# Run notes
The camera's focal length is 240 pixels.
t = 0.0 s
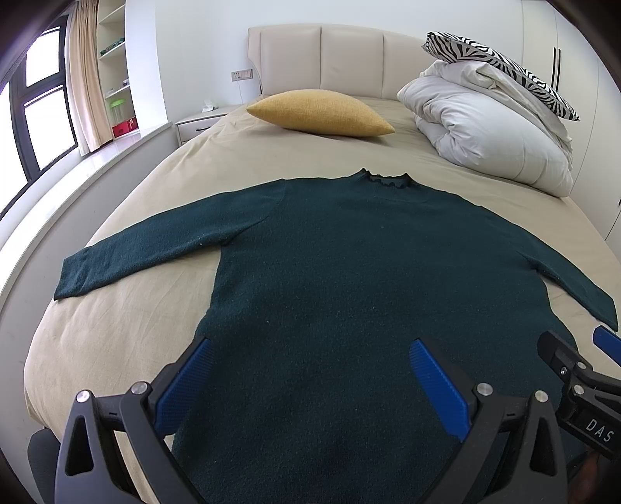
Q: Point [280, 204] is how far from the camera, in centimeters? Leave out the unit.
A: 35.3
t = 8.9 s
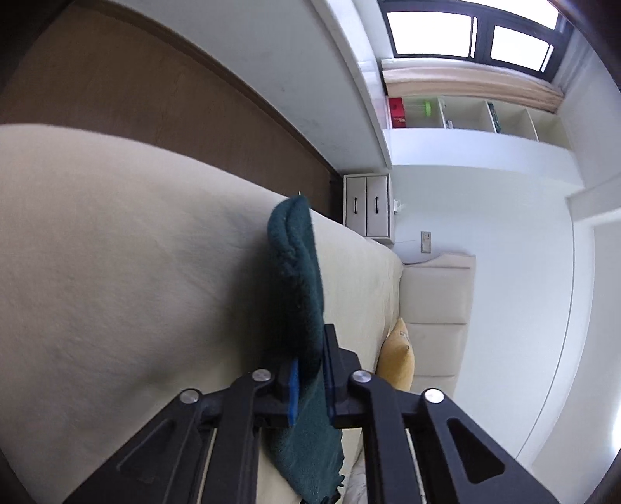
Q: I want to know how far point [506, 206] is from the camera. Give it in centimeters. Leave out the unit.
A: 147.6
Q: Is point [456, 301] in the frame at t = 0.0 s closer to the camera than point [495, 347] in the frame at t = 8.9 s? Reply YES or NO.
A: YES
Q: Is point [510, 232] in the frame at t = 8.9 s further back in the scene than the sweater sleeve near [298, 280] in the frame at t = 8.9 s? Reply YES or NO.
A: YES
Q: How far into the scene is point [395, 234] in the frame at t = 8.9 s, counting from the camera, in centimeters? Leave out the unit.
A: 187.4
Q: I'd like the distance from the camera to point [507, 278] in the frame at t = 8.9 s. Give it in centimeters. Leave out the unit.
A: 149.3
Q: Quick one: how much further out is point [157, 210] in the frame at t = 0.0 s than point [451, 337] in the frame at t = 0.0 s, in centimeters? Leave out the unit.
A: 14.9
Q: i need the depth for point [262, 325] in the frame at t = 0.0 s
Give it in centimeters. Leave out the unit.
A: 21.5
